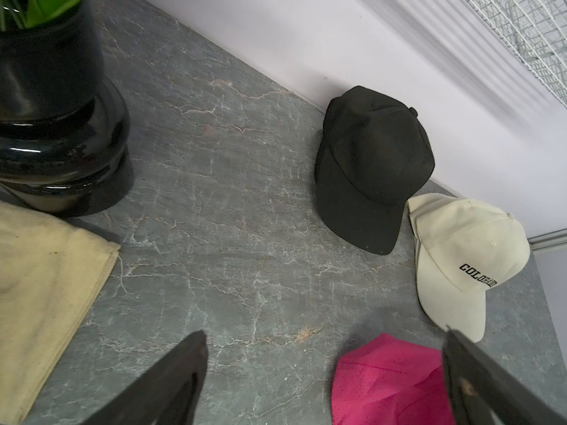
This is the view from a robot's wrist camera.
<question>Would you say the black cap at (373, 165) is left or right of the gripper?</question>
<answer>Right.</answer>
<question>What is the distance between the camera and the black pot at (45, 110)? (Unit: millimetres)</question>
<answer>136 millimetres.</answer>
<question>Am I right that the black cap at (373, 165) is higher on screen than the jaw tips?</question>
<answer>Yes.</answer>
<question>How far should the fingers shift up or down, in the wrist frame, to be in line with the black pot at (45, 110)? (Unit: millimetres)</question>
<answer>74 millimetres up.</answer>
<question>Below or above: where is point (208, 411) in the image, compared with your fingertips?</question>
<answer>Below.</answer>
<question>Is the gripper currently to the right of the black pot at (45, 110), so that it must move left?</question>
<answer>Yes.</answer>
